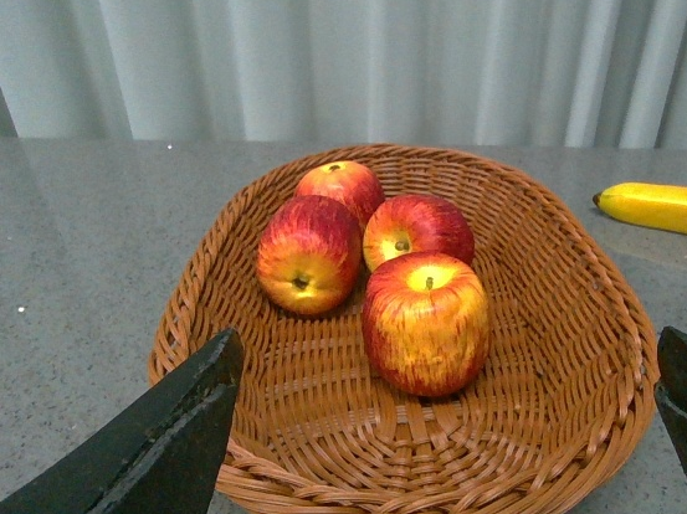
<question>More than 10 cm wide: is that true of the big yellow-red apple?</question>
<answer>no</answer>
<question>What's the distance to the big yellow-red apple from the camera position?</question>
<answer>About 23.7 cm from the camera.</answer>
